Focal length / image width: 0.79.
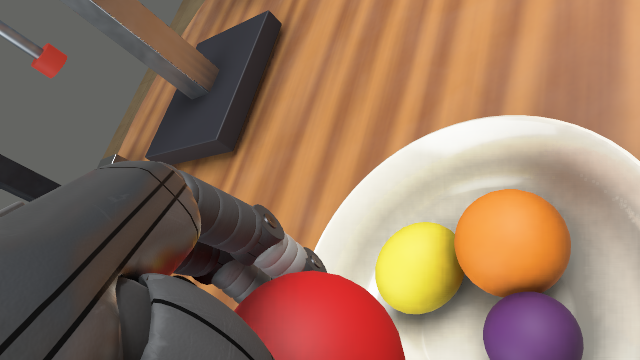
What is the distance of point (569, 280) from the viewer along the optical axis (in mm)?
250

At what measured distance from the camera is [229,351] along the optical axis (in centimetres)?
7.7

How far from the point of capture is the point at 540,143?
257mm

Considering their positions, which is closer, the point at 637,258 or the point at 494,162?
the point at 637,258

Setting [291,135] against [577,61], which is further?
[291,135]

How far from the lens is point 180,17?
11.161 ft

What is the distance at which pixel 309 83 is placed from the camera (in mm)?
508

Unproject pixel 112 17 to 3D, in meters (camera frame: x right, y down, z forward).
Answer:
(-0.203, -0.159, 0.496)

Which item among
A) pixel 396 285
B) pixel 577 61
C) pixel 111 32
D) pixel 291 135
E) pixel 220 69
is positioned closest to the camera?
pixel 396 285

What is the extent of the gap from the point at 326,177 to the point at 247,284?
0.865ft

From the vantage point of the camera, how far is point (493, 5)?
1.294 ft

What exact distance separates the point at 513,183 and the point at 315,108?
9.33 inches

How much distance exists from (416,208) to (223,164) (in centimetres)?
27.8

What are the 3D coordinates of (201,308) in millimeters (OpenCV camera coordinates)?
(-18, 20, 78)

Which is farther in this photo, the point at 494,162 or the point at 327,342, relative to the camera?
the point at 494,162

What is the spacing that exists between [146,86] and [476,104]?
10.097 feet

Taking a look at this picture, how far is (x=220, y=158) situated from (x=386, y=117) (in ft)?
0.701

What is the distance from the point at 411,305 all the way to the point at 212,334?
0.205 meters

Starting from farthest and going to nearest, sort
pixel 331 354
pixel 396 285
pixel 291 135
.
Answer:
1. pixel 291 135
2. pixel 396 285
3. pixel 331 354

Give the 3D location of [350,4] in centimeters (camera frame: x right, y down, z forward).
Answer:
(3.2, -18.5, 53.4)

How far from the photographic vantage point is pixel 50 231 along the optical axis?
7.1cm

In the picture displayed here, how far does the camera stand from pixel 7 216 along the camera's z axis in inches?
3.08

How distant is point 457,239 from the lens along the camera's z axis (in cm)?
25.0
